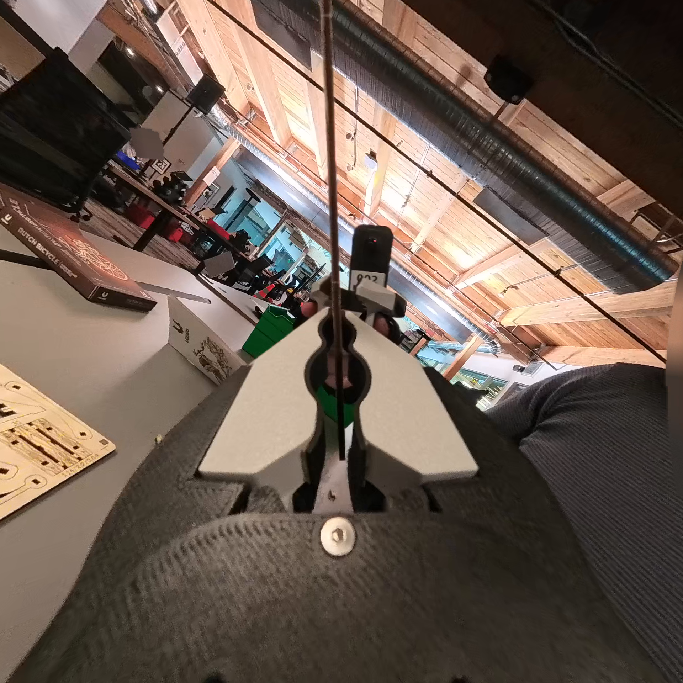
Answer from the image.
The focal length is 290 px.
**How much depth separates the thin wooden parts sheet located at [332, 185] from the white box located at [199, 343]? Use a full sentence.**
Depth-wise, the white box located at [199, 343] exceeds the thin wooden parts sheet located at [332, 185] by 22.2 cm.

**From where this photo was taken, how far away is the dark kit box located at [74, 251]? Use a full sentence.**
The distance between the lens and the dark kit box located at [74, 251] is 35.1 cm.

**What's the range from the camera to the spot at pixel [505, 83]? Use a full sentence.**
From the viewpoint of this photo, the spot at pixel [505, 83] is 187.7 cm away.

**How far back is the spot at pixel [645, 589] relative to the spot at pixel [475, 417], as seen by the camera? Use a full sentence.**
The additional distance from the camera to the spot at pixel [645, 589], beyond the spot at pixel [475, 417], is 9.8 cm.

